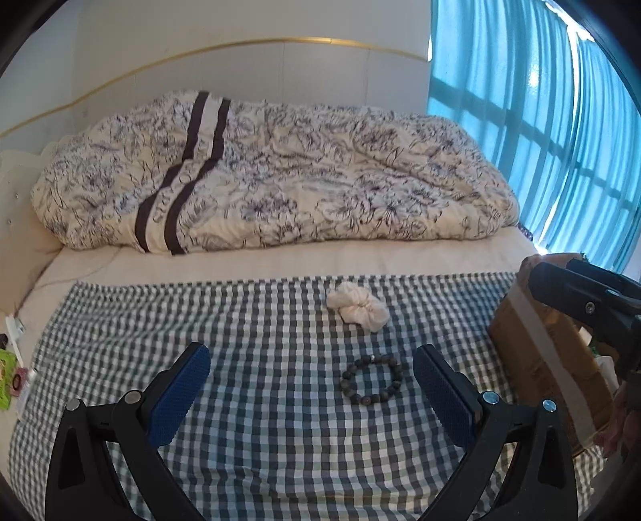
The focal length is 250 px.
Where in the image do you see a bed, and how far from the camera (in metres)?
(280, 261), 0.465 metres

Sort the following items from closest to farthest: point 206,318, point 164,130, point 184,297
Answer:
point 206,318 < point 184,297 < point 164,130

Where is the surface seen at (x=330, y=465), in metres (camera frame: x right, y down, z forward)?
(0.021, 0.200, 0.203)

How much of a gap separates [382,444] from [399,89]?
1.348m

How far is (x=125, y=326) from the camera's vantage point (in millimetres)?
319

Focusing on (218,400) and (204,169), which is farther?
(204,169)

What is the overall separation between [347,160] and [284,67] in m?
0.664

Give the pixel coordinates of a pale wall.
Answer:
[240, 31]

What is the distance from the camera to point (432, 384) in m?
0.090

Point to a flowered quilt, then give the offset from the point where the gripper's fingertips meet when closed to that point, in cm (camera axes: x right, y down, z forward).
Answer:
(280, 176), offset (-7.8, -28.7, 46.4)

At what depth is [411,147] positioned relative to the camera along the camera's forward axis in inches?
23.80

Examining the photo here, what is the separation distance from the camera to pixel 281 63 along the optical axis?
81.0 centimetres

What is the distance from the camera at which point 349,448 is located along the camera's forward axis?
21.7cm

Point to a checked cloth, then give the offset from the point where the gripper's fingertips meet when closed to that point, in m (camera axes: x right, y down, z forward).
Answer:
(261, 360), offset (-0.064, 0.076, 0.173)

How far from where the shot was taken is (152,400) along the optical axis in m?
0.064

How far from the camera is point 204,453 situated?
19.7cm

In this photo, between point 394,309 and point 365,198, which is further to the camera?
point 365,198

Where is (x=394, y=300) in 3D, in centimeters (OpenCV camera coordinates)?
(13.5, 4.1, 38.0)

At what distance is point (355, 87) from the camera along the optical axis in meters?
0.909

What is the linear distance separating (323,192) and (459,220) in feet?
1.032

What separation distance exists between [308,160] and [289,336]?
1.711 feet
